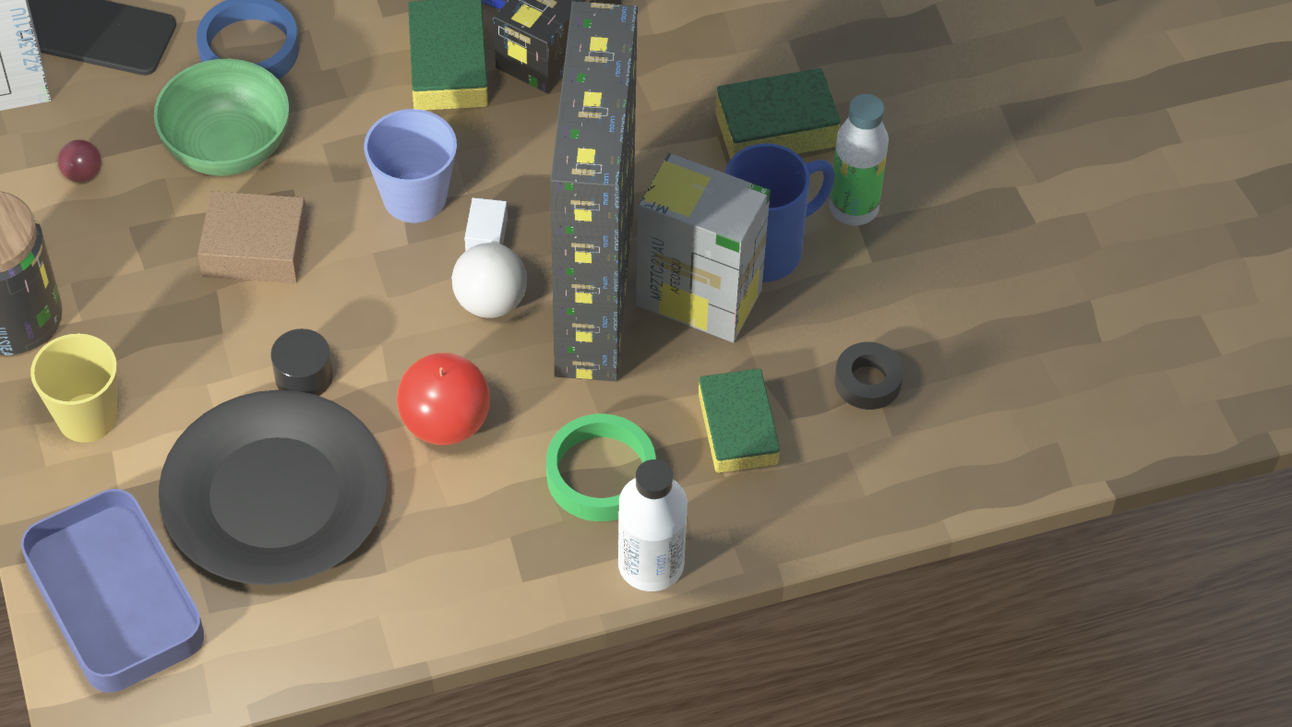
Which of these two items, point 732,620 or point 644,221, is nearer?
point 644,221

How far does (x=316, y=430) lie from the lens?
8.008 feet

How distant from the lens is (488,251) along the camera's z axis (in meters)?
2.48

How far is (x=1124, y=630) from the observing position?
317.9 cm

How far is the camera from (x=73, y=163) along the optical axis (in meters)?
2.57

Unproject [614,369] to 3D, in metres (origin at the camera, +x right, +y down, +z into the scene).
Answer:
(-0.028, 0.005, 2.468)

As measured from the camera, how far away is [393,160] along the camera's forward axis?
2.58 m

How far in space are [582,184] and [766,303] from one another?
1.107 ft

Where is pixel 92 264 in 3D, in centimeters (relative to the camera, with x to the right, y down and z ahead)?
(-50.0, -9.0, 254.6)

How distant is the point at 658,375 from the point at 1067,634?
2.885 feet

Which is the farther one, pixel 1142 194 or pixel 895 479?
pixel 1142 194

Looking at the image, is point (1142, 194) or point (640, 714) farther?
point (640, 714)

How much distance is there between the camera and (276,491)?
2412mm

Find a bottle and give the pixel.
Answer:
(859, 162)

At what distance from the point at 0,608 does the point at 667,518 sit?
1.17 m

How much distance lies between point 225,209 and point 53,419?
0.25 meters

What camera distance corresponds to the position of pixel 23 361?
8.159ft

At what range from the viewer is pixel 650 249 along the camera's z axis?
8.035 feet
